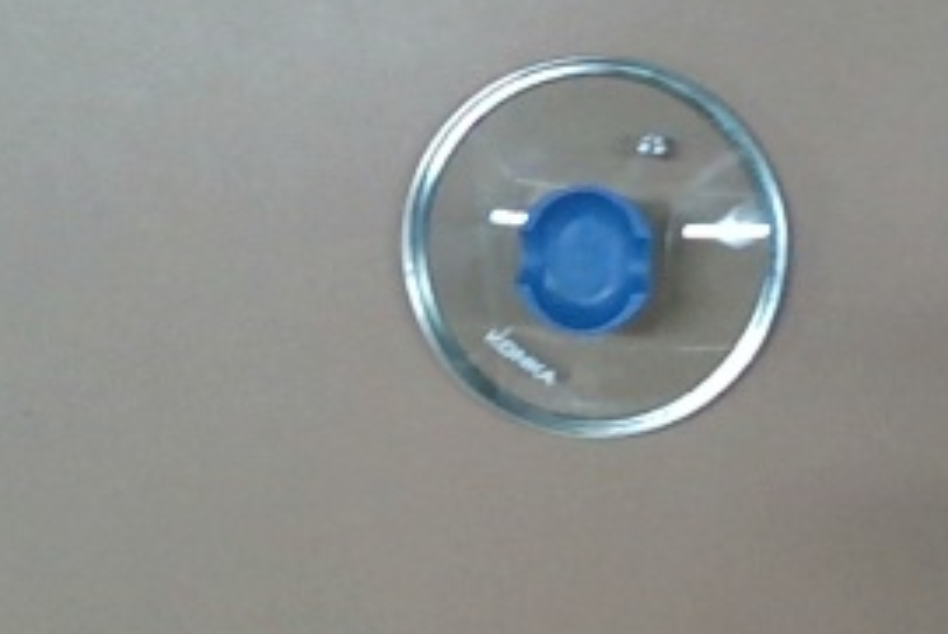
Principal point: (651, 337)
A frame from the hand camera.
Q: What is the camera-relative position of the blue lid knob, in inches, with the axes x forward, y right, z up?
A: [22.1, -1.0, 1.5]
